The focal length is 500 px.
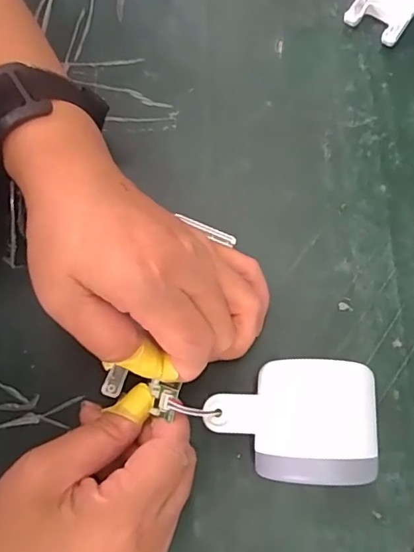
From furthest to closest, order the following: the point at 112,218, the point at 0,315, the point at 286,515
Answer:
the point at 0,315 → the point at 286,515 → the point at 112,218

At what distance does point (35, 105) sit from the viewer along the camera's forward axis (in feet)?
0.805

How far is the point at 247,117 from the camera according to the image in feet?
1.067

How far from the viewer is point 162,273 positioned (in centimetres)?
22.1

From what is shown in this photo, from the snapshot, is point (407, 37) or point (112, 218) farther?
point (407, 37)

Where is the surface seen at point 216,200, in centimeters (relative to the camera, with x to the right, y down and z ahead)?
(0.7, -4.9, 31.8)

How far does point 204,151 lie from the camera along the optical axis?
32.2 cm

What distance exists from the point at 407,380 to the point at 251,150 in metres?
0.172

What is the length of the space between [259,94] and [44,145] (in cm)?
15.5

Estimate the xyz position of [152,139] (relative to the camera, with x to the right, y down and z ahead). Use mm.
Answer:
(-34, -89, 325)

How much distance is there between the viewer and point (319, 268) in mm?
300

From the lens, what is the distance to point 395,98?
32.3cm

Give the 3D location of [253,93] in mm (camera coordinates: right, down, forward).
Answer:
(32, -123, 329)

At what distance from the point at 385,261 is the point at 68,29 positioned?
0.263 metres

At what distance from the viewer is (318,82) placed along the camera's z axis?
329 millimetres

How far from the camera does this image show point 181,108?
32.7 cm

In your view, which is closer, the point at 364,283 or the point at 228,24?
the point at 364,283

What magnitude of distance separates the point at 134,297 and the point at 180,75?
0.610 ft

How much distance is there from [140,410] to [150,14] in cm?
26.9

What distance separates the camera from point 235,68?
33.5cm

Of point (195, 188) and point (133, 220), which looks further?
point (195, 188)

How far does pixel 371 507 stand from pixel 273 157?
214 millimetres

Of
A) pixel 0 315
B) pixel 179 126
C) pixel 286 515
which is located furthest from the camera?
pixel 179 126
